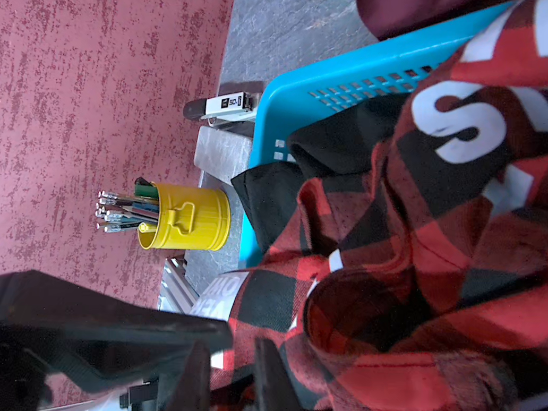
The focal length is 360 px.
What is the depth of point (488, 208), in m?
0.144
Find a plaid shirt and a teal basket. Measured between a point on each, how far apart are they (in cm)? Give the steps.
Plaid shirt: pixel (534, 237), depth ≈ 13.3 cm
Teal basket: pixel (382, 68), depth ≈ 22.4 cm
Offset across the image ≈ 8.2 cm
Depth offset = 22.4 - 13.3 = 9.1 cm
Total distance = √(offset across the image² + depth offset²) = √(8.2² + 9.1²) = 12.2 cm
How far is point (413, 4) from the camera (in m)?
0.199
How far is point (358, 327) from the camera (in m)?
0.186
